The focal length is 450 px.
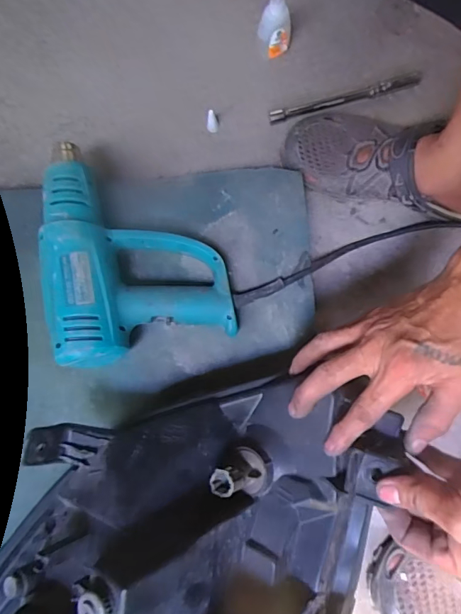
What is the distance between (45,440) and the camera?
1.206 ft

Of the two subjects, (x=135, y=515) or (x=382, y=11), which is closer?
(x=135, y=515)

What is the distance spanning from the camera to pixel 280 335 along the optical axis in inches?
19.24

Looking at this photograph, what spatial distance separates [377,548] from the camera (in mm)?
473

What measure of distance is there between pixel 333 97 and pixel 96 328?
1.384ft

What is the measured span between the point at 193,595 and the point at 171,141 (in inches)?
19.26

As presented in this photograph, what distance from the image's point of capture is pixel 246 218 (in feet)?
1.67

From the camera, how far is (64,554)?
1.065 ft

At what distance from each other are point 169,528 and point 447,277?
0.914ft

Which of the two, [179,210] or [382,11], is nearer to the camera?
[179,210]

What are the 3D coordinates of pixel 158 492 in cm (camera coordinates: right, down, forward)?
(-5.6, 14.5, 34.8)

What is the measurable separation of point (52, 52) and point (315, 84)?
359 millimetres

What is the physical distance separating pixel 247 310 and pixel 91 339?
0.546 ft

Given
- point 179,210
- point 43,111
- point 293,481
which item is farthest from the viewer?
point 43,111

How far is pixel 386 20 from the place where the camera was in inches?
23.72

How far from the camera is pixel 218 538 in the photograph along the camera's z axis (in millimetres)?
327

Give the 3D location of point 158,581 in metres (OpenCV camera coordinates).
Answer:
(-0.046, 0.175, 0.284)

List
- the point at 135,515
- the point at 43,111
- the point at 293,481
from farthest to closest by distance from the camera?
the point at 43,111
the point at 293,481
the point at 135,515

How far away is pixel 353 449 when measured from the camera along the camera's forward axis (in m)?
0.34

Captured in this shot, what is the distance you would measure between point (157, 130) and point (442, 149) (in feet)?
1.11

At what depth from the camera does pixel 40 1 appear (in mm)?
618

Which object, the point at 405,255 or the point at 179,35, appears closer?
the point at 405,255

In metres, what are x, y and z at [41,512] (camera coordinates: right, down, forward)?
(-0.165, 0.180, 0.389)
